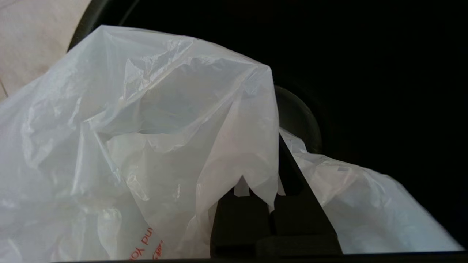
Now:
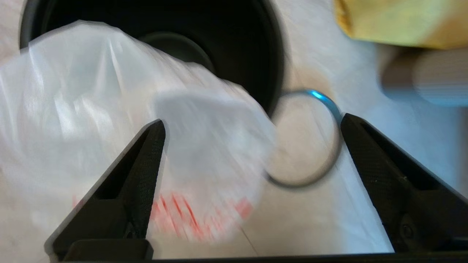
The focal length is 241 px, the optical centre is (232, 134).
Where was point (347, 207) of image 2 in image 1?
out of view
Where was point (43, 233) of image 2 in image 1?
out of view
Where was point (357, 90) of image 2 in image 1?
out of view
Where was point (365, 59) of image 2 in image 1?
out of view
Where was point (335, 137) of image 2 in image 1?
out of view
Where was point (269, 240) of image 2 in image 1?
out of view
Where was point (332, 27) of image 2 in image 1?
out of view
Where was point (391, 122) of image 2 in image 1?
out of view
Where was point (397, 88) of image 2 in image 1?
out of view
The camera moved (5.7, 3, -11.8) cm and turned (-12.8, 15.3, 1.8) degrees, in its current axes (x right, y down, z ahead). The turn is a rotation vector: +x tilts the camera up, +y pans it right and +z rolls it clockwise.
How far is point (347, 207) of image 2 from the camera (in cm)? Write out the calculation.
In image 1: out of view, so can't triangulate
Estimated depth ≈ 67.4 cm
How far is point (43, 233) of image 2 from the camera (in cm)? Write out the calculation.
In image 1: out of view, so can't triangulate
Estimated depth ≈ 46.9 cm
